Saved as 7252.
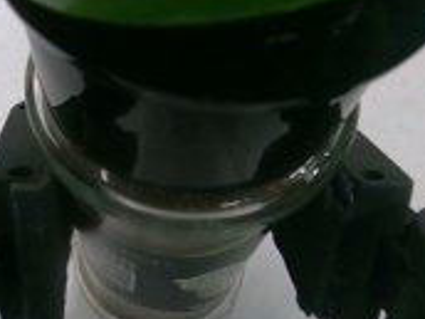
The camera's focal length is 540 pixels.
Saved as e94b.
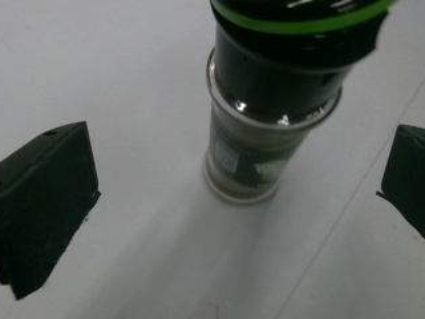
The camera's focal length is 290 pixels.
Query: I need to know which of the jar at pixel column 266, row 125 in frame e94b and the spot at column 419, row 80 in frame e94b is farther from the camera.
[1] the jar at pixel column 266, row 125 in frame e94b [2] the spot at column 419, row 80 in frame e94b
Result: 2
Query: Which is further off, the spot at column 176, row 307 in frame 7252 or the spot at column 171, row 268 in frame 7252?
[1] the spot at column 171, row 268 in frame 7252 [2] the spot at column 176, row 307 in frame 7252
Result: 2
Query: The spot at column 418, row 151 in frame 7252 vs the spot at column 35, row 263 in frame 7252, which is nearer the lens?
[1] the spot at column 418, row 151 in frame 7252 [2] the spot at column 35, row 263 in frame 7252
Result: 2
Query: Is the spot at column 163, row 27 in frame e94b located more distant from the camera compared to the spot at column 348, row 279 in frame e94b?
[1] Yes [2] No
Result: 1
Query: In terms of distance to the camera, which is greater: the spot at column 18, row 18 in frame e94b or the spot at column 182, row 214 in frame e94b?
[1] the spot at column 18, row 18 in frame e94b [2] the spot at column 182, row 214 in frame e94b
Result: 1
